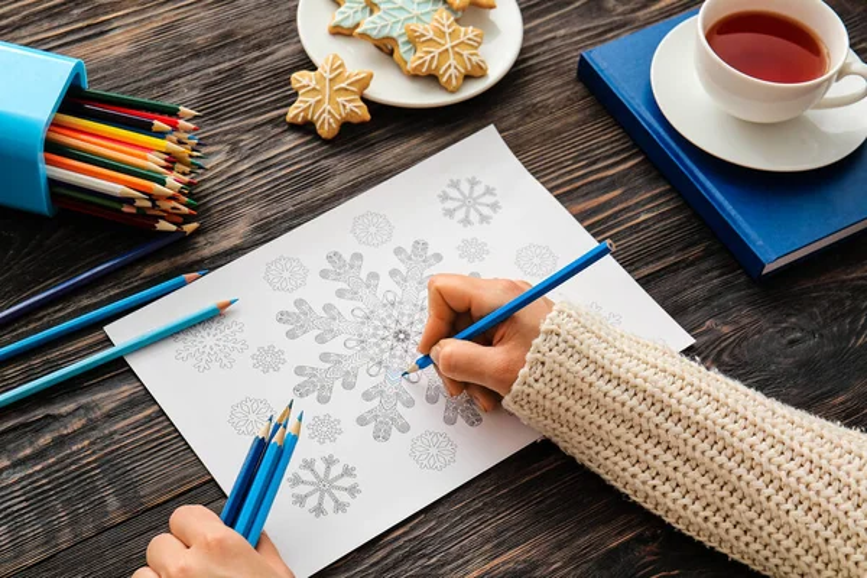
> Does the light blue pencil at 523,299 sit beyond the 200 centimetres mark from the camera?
Nope.
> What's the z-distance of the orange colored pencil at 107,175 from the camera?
Approx. 96.4 centimetres.
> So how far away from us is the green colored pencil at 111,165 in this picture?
Approx. 96.5 centimetres.
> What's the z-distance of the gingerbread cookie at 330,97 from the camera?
Approx. 104.4 centimetres.
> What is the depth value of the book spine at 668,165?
Approx. 104.9 centimetres.
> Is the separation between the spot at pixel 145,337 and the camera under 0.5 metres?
Nope.
